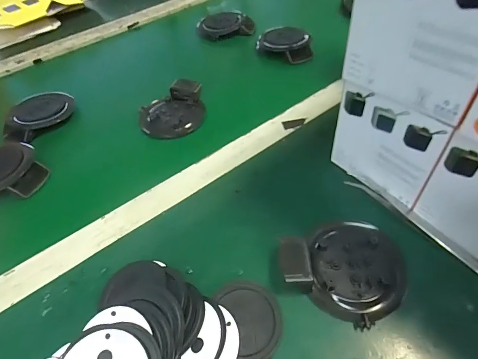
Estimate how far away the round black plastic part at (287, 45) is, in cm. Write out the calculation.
Edges: (259, 35), (312, 56)
Physical span ≈ 9.6 cm
Span in pixels = √((312 - 259)² + (56 - 35)²) = 57 px
Focal length ≈ 330 px
Depth = focal length × physical span / span in pixels = 330 × 9.6 / 57 = 55.6 cm
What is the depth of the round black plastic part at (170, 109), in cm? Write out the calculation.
Edges: (139, 110), (206, 110)
Physical span ≈ 9.4 cm
Span in pixels = 206 - 139 = 67 px
Depth = focal length × physical span / span in pixels = 330 × 9.4 / 67 = 46.3 cm
